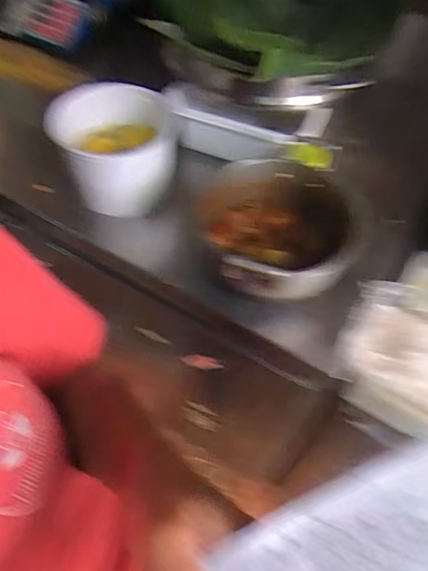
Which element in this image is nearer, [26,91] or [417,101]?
[26,91]

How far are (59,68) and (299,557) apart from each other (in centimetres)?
89.5

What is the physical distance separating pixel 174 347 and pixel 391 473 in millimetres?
602

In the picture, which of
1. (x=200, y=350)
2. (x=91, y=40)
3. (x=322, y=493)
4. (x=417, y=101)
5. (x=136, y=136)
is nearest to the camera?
(x=322, y=493)

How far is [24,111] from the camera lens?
0.80 meters

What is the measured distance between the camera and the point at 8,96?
2.645 ft

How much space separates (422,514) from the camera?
14.8 cm

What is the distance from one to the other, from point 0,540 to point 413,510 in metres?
0.18

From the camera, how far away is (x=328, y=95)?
624 millimetres

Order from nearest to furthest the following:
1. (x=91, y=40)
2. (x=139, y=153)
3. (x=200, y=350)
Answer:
(x=139, y=153)
(x=200, y=350)
(x=91, y=40)

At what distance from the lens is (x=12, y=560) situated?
21.4 centimetres

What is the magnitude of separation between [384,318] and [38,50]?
0.78 m

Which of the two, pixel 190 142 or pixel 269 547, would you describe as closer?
pixel 269 547

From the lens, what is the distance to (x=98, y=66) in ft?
2.67

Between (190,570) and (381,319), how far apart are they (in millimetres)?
436

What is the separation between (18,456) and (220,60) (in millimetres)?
524

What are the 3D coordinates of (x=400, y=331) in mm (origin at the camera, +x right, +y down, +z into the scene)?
(225, 56, 536)

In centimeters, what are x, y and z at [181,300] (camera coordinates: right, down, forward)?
(-4.4, 2.0, 60.0)

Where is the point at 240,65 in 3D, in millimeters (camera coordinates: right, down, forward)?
(32, -272, 549)

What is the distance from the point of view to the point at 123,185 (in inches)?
22.27

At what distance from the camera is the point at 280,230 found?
585 mm

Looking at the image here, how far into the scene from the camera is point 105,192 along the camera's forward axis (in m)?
0.59

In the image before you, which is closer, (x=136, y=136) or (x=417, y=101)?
(x=136, y=136)
